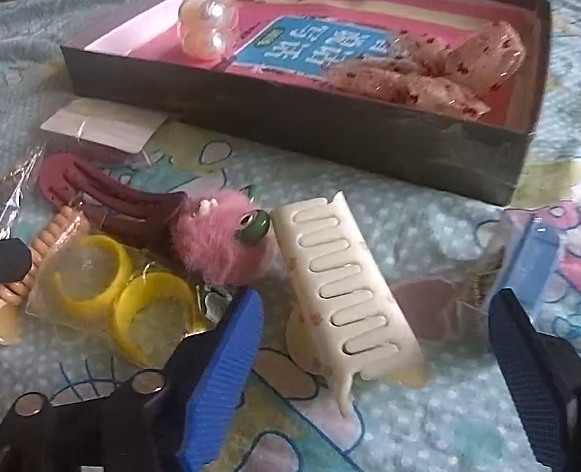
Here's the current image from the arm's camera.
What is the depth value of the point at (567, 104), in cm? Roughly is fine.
22 cm
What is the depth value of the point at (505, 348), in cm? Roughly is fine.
10 cm
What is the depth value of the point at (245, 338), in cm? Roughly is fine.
11 cm
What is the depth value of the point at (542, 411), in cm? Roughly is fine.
7 cm
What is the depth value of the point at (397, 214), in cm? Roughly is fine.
18 cm
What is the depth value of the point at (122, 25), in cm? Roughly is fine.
30 cm
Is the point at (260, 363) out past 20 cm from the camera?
no
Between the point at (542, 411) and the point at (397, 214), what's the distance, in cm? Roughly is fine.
12 cm
